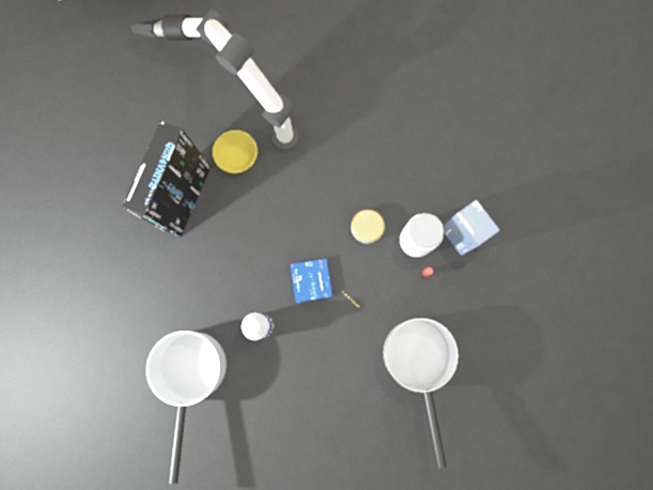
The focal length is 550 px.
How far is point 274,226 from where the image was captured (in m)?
1.436

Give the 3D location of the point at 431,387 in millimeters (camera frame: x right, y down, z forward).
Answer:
(249, 339, 1298)

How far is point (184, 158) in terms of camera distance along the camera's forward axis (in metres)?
1.257

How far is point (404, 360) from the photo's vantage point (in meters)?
1.377

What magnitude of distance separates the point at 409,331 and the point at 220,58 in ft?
2.569

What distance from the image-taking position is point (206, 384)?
1.375 meters

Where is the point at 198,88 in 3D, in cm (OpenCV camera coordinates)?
(-34.9, -42.6, 149.5)

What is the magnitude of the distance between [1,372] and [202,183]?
68.8 centimetres

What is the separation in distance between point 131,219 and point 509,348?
1.028m

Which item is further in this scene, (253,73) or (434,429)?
(434,429)

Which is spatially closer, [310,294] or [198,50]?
[310,294]

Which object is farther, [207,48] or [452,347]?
[207,48]

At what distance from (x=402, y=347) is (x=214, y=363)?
0.475 m

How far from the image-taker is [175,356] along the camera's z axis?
138.6cm

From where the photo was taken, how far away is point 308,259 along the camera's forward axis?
142.2 cm

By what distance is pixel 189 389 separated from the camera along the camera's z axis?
4.507ft

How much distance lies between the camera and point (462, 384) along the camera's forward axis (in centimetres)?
136.9
